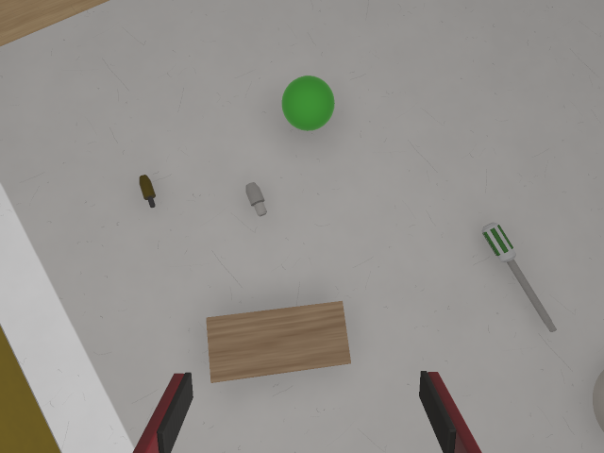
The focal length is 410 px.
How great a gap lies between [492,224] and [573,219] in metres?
0.11

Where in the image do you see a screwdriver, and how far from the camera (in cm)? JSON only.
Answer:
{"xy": [509, 257], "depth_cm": 43.8}

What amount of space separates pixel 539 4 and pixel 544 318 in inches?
15.61

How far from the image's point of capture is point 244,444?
15.55 inches

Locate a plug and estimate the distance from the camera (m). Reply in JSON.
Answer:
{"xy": [256, 198], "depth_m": 0.430}

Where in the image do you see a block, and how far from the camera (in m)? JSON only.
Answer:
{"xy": [276, 341], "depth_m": 0.371}

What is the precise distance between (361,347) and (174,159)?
281 mm

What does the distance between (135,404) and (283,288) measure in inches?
7.01

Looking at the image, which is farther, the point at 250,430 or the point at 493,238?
the point at 493,238

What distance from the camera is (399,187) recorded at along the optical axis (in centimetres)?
46.3

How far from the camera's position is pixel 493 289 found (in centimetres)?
44.7

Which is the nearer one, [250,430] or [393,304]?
[250,430]

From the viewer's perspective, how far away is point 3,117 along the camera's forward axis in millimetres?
441

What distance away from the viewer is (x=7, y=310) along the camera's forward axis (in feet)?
1.32

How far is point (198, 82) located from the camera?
18.45 inches

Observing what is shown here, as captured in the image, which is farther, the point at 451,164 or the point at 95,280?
the point at 451,164

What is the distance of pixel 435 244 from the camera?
0.45 m

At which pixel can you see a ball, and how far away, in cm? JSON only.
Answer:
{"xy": [308, 103], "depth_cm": 41.6}

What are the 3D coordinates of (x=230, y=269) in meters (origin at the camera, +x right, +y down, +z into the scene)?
(-0.074, 0.044, 0.428)

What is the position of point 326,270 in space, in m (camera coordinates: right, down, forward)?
(0.025, 0.046, 0.436)

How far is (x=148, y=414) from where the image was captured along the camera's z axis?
393mm
